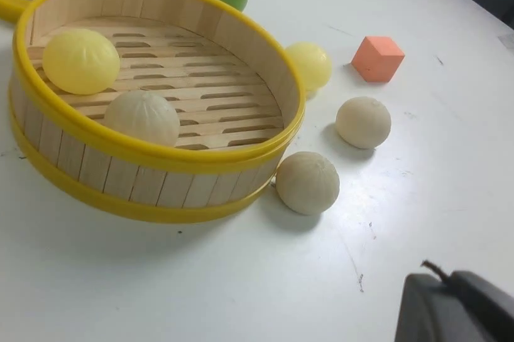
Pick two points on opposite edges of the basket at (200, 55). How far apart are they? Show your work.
Real size ≈ 19.4 cm
Edges: (14, 61), (290, 140)
Apparent size = √((290 - 14)² + (140 - 61)²) = 287 px
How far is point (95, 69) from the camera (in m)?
0.41
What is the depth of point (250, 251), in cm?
40.4
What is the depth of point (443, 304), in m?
0.10
